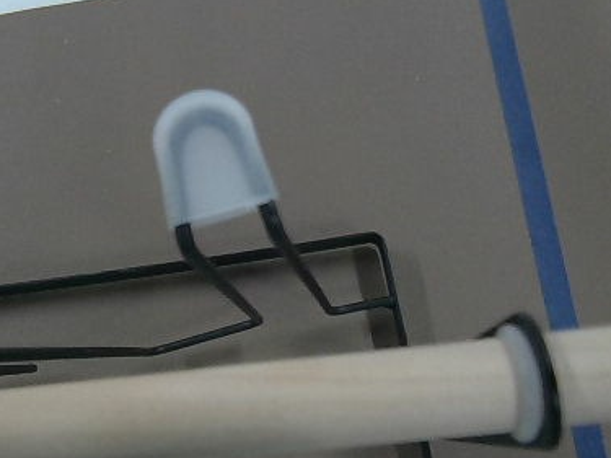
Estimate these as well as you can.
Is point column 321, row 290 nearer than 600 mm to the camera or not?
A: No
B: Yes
B
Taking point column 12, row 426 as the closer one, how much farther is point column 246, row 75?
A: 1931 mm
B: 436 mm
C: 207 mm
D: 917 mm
C
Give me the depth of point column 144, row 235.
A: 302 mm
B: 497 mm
A
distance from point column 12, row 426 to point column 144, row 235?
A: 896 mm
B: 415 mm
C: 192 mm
C
